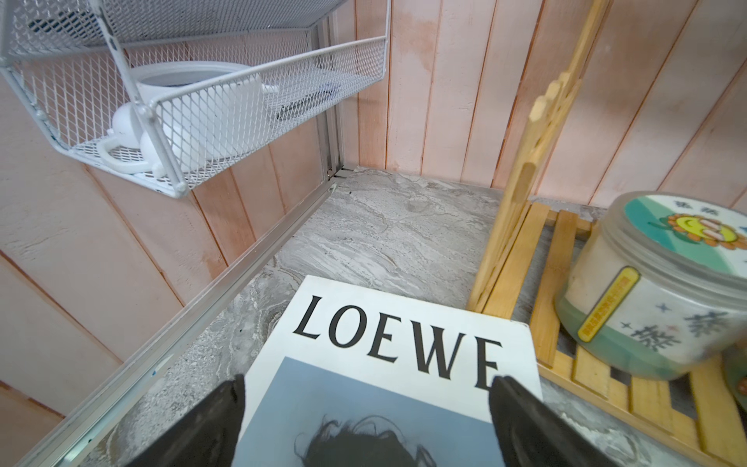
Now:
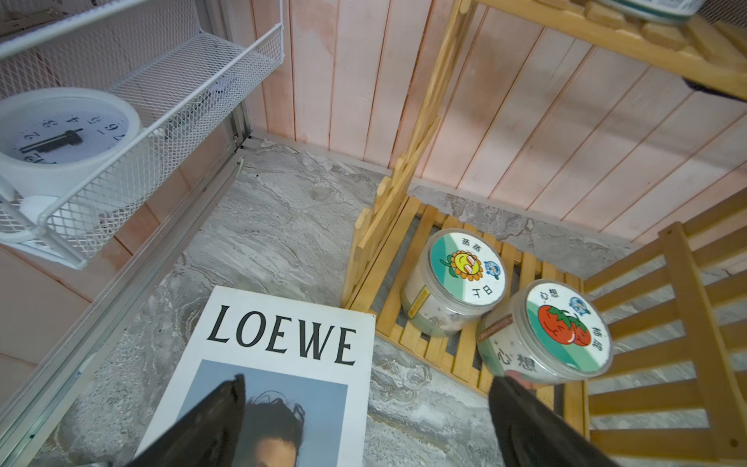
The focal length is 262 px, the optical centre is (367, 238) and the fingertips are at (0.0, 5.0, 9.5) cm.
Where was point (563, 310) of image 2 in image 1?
out of view
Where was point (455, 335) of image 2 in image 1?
[679, 380]
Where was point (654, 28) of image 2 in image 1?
out of view
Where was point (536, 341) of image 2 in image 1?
out of view
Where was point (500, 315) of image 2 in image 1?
out of view
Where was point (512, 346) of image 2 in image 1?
out of view
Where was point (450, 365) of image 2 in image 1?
[692, 434]
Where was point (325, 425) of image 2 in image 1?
out of view
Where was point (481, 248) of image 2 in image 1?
[720, 212]
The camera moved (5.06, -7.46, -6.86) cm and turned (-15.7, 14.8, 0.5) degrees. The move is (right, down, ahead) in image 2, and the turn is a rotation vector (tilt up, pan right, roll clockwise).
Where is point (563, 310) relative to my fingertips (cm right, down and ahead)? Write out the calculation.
In image 1: out of view, so can't triangulate
Estimated depth ≈ 23.5 cm
Right of the camera ≈ 17.7 cm
Down from the camera ≈ 6.1 cm
From the fingertips = (right, down, depth) - fingertips = (17.7, 6.1, 23.5) - (0.0, 5.0, 9.5) = (17.7, 1.1, 14.0) cm
Would closing now pinch that exact spot? no
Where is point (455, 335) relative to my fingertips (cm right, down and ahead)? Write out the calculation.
In image 1: (679, 380)
Lens distortion: small
With the camera's turn undone = (679, 380) rotated by (15.7, -14.8, -0.5) degrees = (535, 277)
Parallax in x = 535 - 455 = 80 px
Pixels from centre = 535 - 367 = 168 px
Depth = (focal length · move right - pixels from centre · move ahead) / parallax = (262 · 5.06 - 168 · (-6.86)) / 80 = (1325.72 - (-1152.48)) / 80 = 2478.2 / 80 = 31.0 cm
Right of the camera ≈ 10.4 cm
Down from the camera ≈ 10.8 cm
From the fingertips = (right, down, depth) - fingertips = (10.4, 10.8, 31.0) - (0.0, 5.0, 9.5) = (10.4, 5.8, 21.5) cm
Would closing now pinch that exact spot? no
